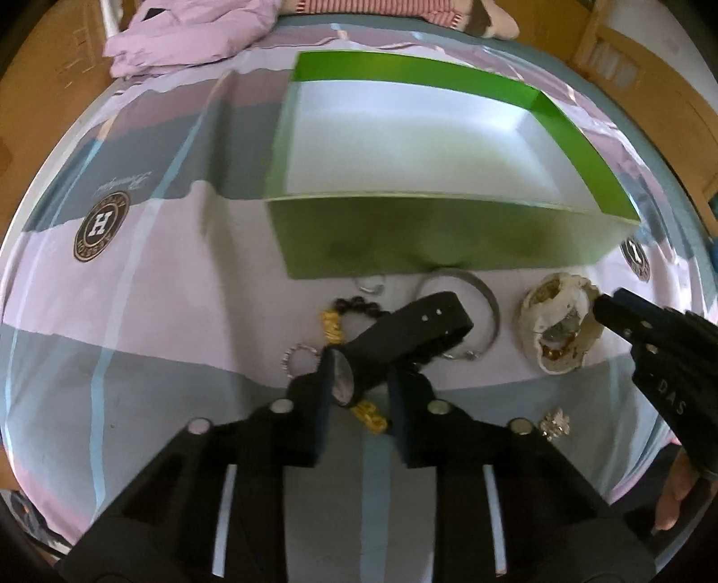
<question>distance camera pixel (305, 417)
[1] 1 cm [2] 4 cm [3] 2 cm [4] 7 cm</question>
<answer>[4] 7 cm</answer>
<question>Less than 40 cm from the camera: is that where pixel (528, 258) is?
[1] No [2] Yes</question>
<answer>[2] Yes</answer>
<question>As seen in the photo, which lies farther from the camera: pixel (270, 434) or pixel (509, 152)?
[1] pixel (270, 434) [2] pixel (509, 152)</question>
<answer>[2] pixel (509, 152)</answer>
